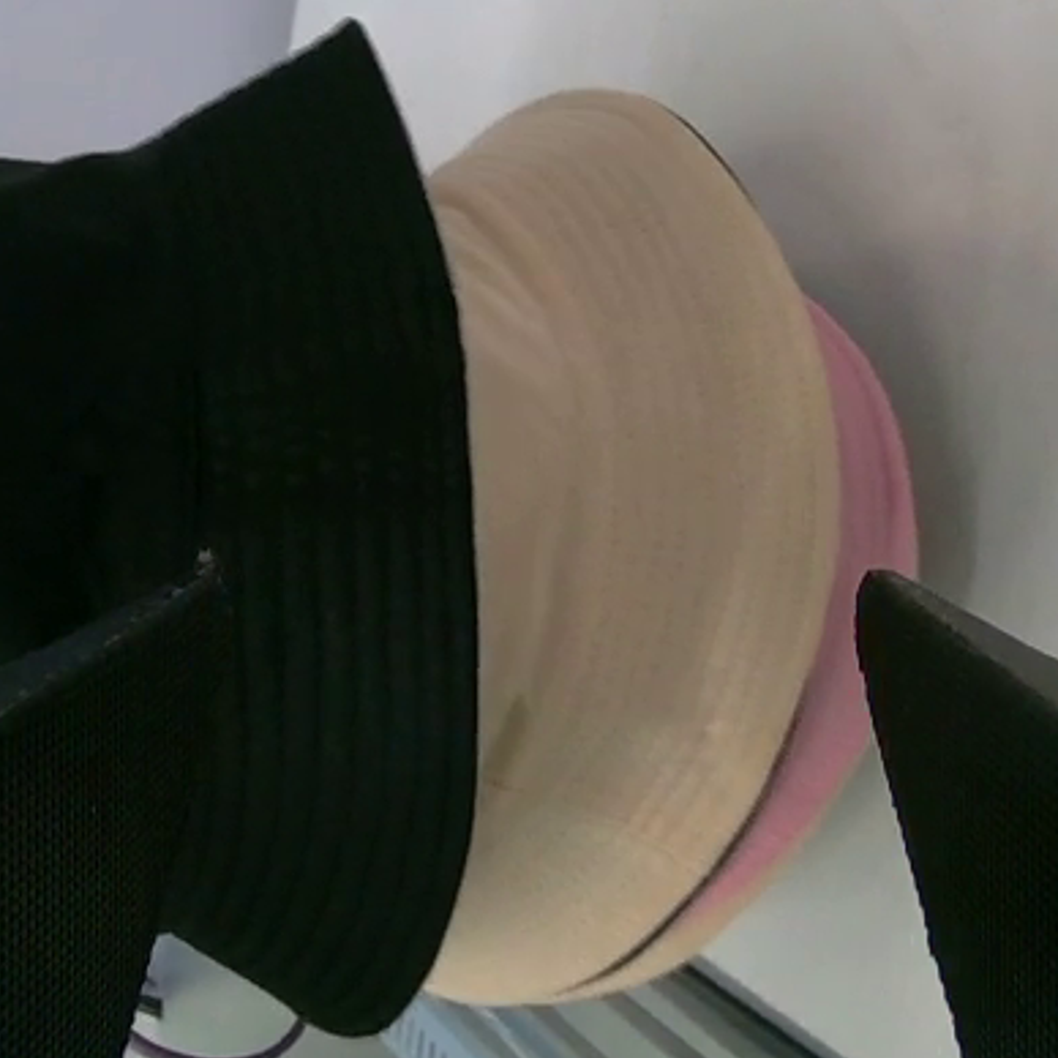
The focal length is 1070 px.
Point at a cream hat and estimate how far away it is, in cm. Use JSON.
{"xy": [655, 451], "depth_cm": 24.5}
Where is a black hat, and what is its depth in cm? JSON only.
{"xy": [235, 293], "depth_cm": 22.3}
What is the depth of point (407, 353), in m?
0.221
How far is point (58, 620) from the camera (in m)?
0.214
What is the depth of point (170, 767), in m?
0.124
